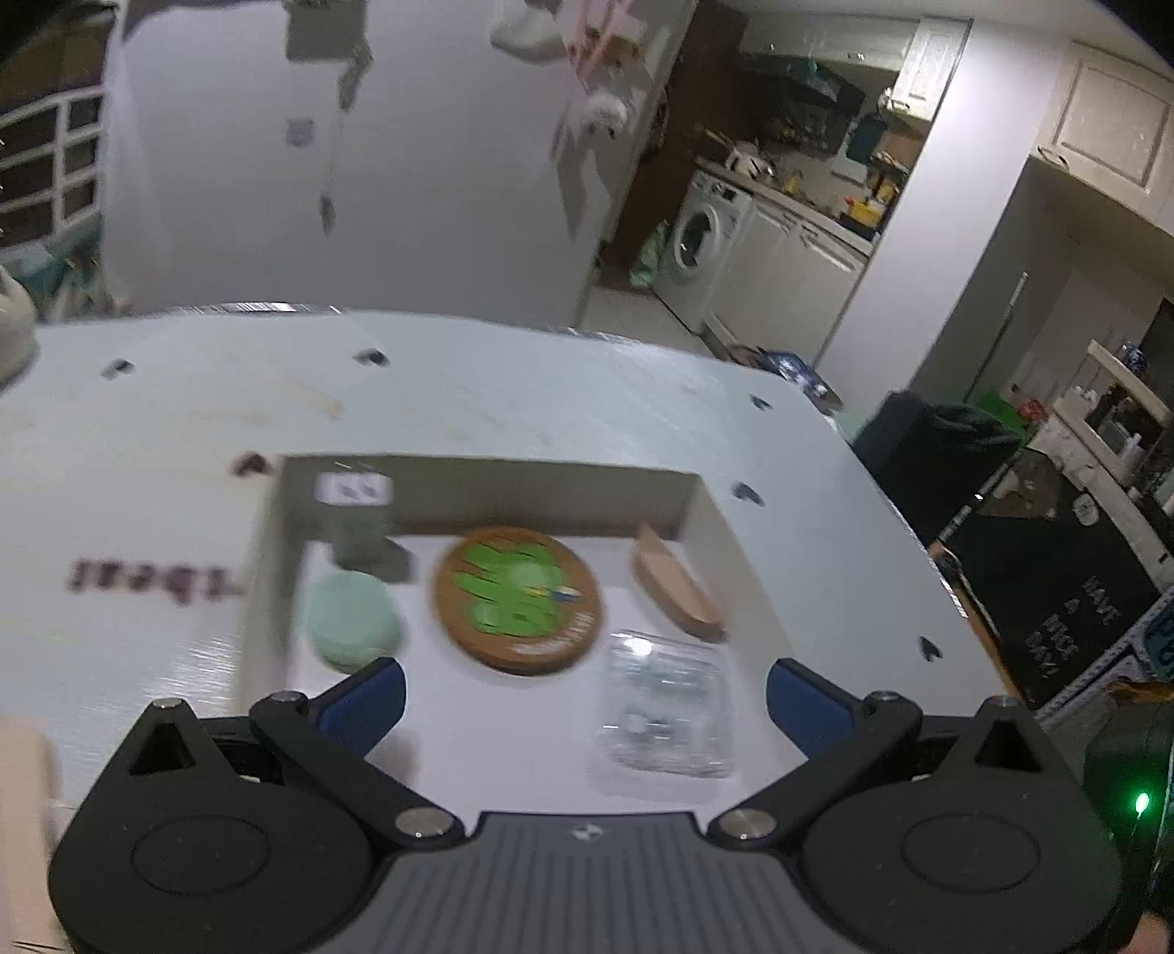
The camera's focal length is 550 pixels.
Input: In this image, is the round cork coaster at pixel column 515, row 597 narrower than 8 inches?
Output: yes
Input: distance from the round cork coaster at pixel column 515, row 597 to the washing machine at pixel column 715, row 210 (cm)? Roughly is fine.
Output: Roughly 277 centimeters in a straight line.
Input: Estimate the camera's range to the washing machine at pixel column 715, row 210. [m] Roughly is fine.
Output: 2.38 meters from the camera.
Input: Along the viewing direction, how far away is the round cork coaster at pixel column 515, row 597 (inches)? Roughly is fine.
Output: That's 12 inches.
